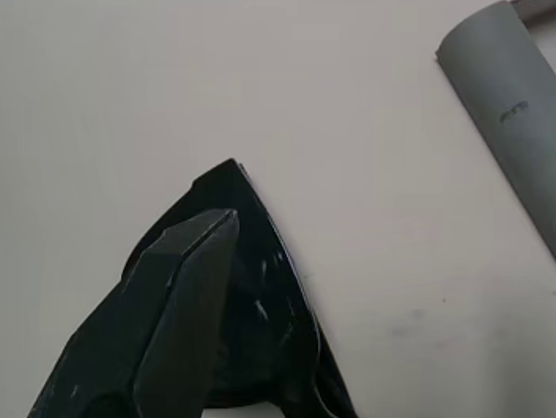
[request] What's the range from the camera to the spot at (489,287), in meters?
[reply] 0.20 meters
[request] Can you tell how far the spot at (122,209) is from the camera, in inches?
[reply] 8 inches
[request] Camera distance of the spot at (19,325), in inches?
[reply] 7 inches
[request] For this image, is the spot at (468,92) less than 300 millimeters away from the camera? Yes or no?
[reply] yes
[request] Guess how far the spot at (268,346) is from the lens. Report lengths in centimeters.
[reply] 18 centimeters
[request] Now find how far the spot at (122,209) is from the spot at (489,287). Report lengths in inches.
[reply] 5 inches
